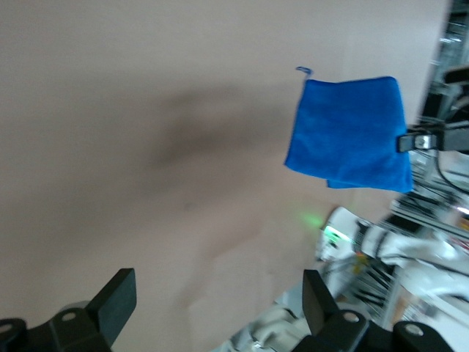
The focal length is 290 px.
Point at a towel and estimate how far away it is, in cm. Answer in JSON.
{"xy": [351, 133], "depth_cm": 35.0}
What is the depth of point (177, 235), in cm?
62.4
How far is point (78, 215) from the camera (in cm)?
47.0
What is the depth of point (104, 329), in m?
0.118
